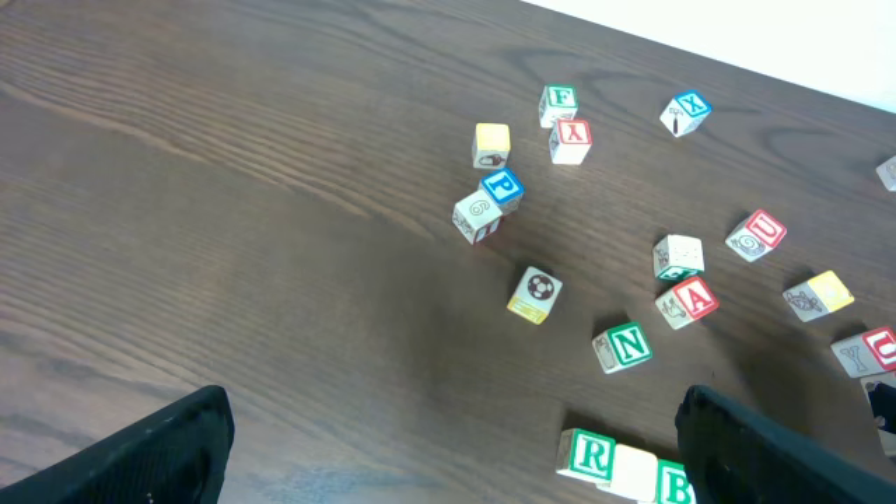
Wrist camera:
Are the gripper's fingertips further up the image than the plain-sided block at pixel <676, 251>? no
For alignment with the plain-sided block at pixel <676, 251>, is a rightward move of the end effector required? yes
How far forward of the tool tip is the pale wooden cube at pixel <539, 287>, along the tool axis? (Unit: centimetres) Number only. 23.7
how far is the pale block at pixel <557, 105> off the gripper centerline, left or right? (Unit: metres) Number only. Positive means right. 0.103
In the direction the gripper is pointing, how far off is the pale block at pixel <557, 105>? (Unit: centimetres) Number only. 38.9
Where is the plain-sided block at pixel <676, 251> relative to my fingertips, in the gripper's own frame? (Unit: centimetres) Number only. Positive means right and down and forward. 19.0, 9.5, 27.4
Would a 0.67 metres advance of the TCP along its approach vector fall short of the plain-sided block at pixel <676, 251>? no
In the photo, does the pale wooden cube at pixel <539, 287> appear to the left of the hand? no
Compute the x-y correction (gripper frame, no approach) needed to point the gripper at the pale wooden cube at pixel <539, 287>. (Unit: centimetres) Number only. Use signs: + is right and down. 6.9, 10.9
